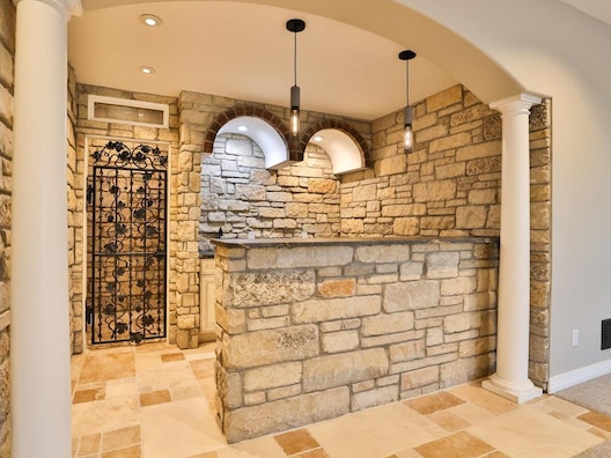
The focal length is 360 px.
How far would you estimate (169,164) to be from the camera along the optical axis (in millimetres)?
3769

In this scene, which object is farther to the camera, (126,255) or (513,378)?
(126,255)

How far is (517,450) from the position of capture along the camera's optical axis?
193cm

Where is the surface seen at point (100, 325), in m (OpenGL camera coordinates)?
(-2.15, -1.01, -3.65)

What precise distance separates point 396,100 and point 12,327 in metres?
3.79

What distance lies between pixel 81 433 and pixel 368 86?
355cm

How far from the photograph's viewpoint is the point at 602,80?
113 inches

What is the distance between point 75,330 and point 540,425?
374 cm

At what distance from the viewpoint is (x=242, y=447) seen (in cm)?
191

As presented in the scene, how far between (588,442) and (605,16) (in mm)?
2994

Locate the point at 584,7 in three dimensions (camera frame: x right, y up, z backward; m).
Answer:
(2.05, 1.63, -2.71)

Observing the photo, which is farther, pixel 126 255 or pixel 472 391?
pixel 126 255

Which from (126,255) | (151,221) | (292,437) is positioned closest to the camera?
(292,437)

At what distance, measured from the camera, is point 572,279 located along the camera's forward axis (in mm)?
2698

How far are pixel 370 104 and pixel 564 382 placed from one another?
3.08 metres

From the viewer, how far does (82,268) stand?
3418mm

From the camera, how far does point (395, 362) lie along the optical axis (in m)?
2.45

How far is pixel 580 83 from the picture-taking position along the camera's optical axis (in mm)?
2734

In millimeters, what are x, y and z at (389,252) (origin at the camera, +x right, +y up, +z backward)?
(556, -158, -2410)

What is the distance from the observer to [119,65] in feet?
9.65

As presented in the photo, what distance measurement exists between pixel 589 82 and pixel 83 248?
4569 millimetres

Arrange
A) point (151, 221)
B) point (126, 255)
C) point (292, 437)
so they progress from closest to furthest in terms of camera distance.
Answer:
point (292, 437)
point (126, 255)
point (151, 221)

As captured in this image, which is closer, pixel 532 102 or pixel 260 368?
pixel 260 368
